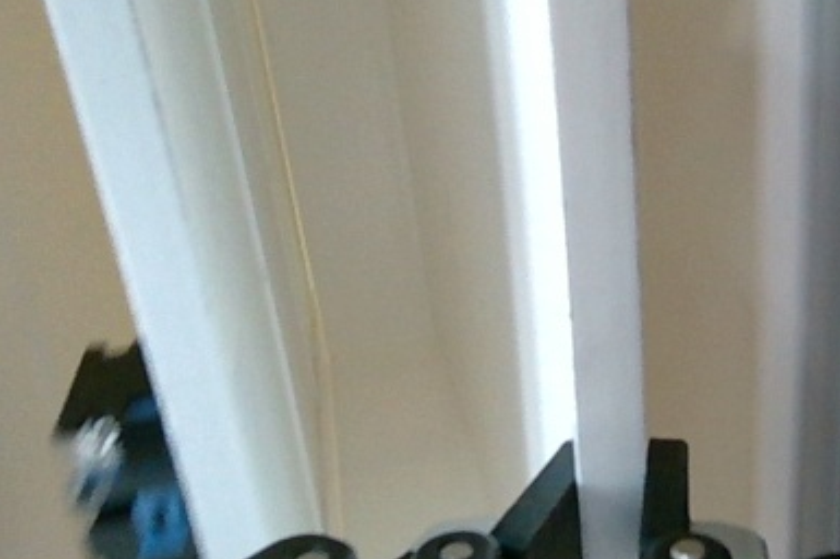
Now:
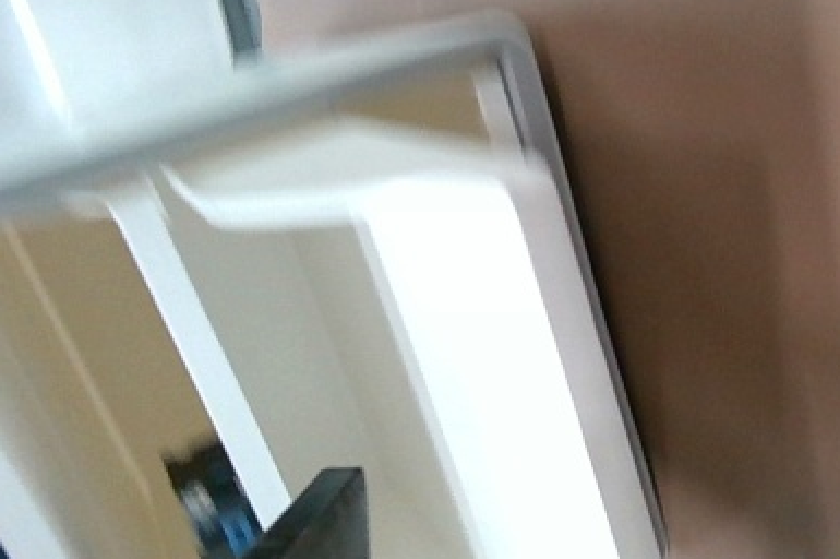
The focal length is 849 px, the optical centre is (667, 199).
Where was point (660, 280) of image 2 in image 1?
out of view
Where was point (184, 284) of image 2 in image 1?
[129, 48]
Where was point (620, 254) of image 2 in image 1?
out of view
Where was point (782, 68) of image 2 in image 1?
out of view
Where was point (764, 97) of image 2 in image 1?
out of view
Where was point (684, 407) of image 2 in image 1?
out of view
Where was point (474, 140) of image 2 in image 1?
out of view
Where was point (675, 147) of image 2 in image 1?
out of view
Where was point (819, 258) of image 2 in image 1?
out of view
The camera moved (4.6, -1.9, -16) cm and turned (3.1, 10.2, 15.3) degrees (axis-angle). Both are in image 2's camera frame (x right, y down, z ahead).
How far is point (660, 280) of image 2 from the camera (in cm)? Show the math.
Match in image 1: out of view, so can't triangulate
Estimated depth ~ 34.3 cm
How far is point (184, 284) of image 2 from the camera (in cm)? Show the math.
Match in image 1: (129, 48)
Lens distortion: small
Without the rotation = (129, 48) rotated by (-3.1, -10.2, -15.3) degrees = (-127, 266)
Disparity in x = -127 - 184 = -311 px
Pixels from centre = -127 - 667 = -794 px
Depth = (focal length * move right - pixels from centre * move ahead) / disparity = (849 * 4.6 - (-794) * (-16)) / (-311) = (3905.4 - 12704) / (-311) = -8798.6 / (-311) = 28.3 cm
